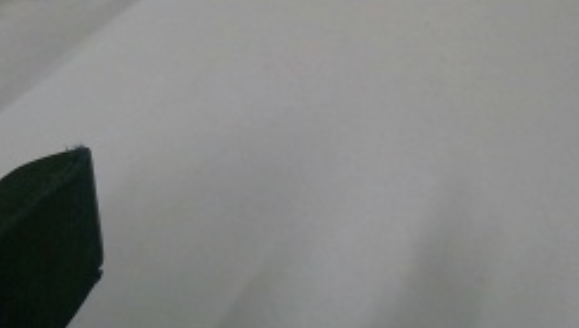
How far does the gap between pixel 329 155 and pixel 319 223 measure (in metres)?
0.025

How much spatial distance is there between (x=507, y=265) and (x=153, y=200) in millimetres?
107

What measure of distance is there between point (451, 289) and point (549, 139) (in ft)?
0.236

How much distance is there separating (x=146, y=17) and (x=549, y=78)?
161 millimetres

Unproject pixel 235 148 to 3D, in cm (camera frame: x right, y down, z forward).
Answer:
(-1.8, -0.5, 16.8)

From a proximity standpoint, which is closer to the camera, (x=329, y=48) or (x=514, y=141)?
(x=514, y=141)

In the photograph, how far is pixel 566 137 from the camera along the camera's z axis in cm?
17.9

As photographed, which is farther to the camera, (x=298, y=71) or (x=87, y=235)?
(x=298, y=71)

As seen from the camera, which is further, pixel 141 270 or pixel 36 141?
pixel 36 141

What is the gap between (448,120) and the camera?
0.180m

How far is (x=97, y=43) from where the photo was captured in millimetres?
191

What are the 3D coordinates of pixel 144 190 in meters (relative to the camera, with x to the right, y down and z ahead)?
(-0.044, 0.008, 0.157)

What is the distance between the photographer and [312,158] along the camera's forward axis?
167 mm

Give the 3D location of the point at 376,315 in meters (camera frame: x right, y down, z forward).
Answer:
(0.024, 0.041, 0.140)

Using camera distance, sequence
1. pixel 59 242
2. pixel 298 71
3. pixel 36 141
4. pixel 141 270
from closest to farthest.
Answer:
pixel 59 242, pixel 141 270, pixel 36 141, pixel 298 71

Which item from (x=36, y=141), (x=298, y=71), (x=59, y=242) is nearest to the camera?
(x=59, y=242)

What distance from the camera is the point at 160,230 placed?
0.491 ft

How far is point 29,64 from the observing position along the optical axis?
0.601 ft

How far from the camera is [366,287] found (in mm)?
144

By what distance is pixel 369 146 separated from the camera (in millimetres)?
172

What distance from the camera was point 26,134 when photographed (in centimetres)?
16.6

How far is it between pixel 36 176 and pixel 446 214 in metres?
0.121

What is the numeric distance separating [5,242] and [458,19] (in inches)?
7.75
